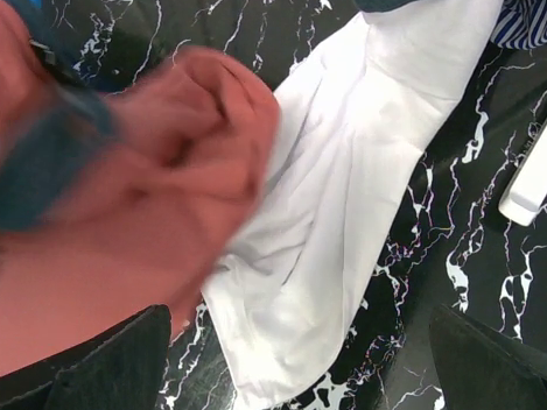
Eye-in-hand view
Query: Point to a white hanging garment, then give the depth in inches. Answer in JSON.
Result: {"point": [357, 147], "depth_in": 15.7}
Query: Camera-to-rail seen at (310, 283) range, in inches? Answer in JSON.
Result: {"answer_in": null}
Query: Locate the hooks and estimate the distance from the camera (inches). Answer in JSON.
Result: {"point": null, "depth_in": null}
